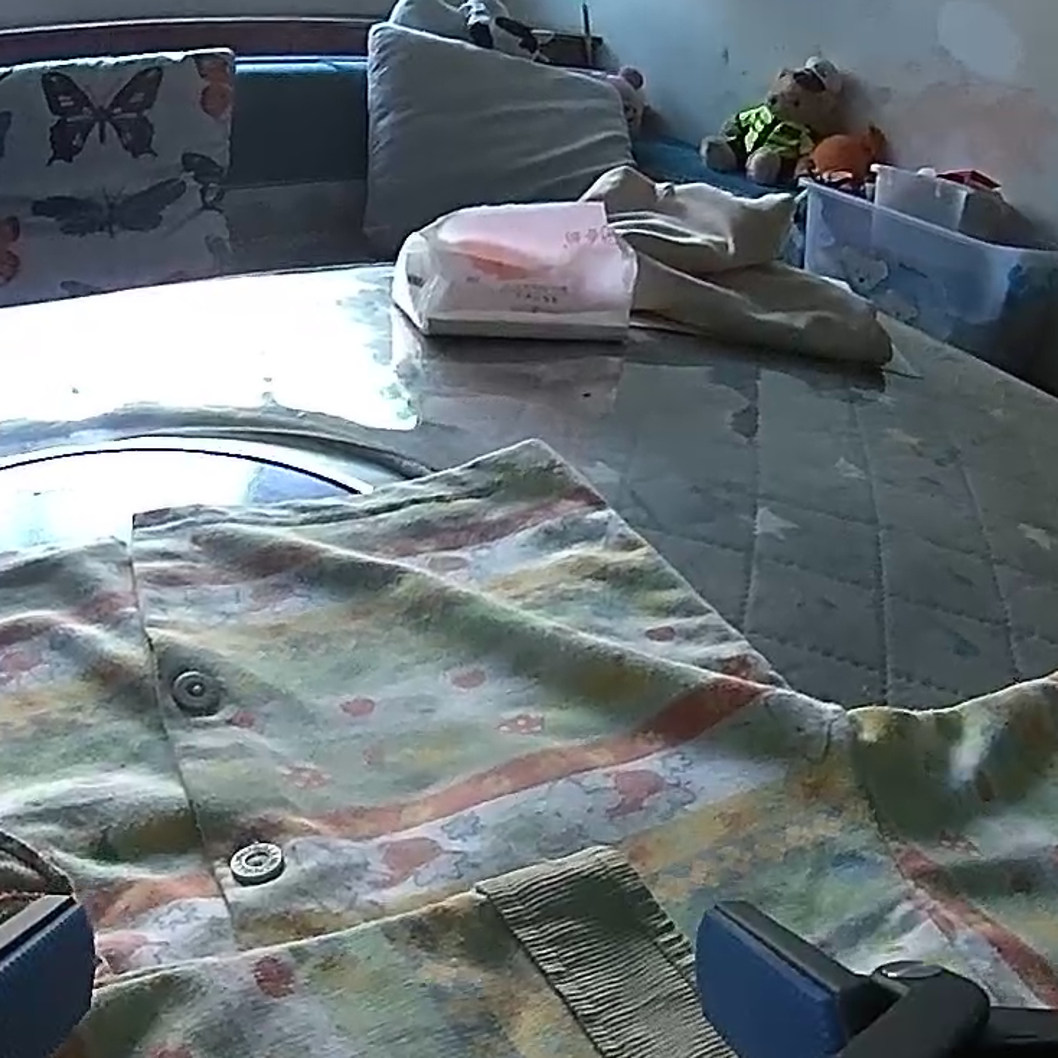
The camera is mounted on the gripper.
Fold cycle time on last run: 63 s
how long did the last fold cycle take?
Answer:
63 s
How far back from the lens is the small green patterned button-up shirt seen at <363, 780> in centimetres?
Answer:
27 cm
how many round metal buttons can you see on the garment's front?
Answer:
Two
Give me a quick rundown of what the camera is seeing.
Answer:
A multicolored garment is spread out in the foreground on a shiny table, with dark blue gripper tips at the bottom edge. Further back on the table are a pinkish-white plastic pack and a crumpled beige cloth. Behind that are cushions, stuffed toys and a translucent storage bin against a wall.
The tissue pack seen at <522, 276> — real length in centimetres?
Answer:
13 cm
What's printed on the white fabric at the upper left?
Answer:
It has dark butterflies printed on it, with some orange-red shapes near the edges.
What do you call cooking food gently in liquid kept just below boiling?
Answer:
Simmering
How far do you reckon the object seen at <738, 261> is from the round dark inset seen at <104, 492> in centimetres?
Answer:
46 cm
